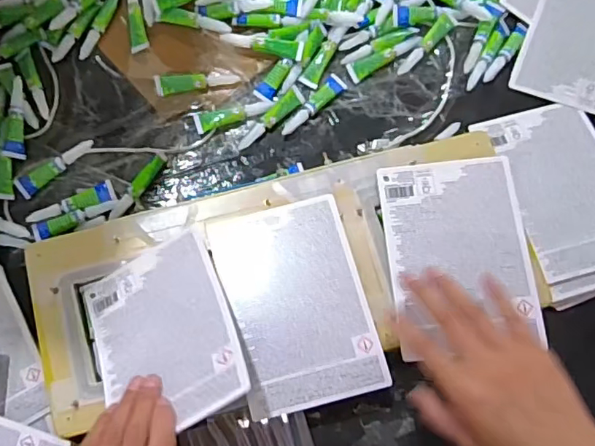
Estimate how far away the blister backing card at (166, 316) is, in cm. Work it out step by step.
Edge pixels: (135, 257), (190, 427)
True span ≈ 13.5 cm
Span in pixels = √((190 - 135)² + (427 - 257)²) = 179 px
Focal length ≈ 540 px
Depth = focal length × true span / span in pixels = 540 × 13.5 / 179 = 40.7 cm
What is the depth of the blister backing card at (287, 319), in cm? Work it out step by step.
Edge pixels: (273, 208), (323, 405)
True span ≈ 17.1 cm
Span in pixels = √((323 - 273)² + (405 - 208)²) = 203 px
Depth = focal length × true span / span in pixels = 540 × 17.1 / 203 = 45.5 cm
